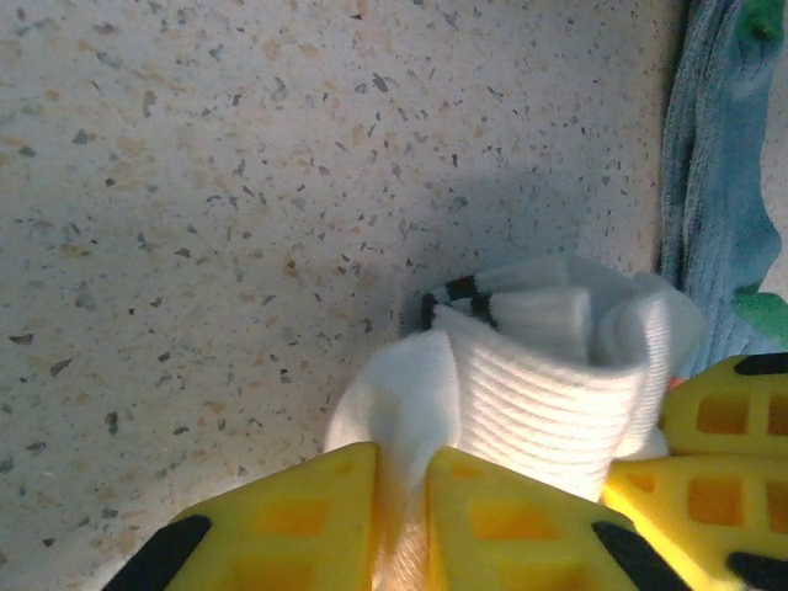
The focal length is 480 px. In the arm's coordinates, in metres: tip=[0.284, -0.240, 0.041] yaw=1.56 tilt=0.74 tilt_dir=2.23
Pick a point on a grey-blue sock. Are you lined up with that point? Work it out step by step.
Grey-blue sock: at (720, 239)
Where the gripper would land if it went straight down: (329, 429)
Offset right in the picture: about 0.167 m
Offset up in the picture: about 0.053 m
Picture right, in the arm's axes = (cos(yaw), sin(yaw)) = (cos(1.56), sin(1.56)) = (0.011, 1.000)
Picture up, in the arm's axes = (-sin(yaw), cos(yaw)) = (-1.000, 0.011)
Move = offset right * picture right + offset up * picture up = 0.167 * (0.011, 1.000) + 0.053 * (-1.000, 0.011) = (-0.051, 0.168) m
Target = tip + move = (0.284, -0.240) + (-0.051, 0.168) = (0.233, -0.072) m
Length of the move = sqrt((-0.051)^2 + 0.168^2) = 0.176 m
Lined up (within 0.02 m)? 0.176 >= 0.02, so no
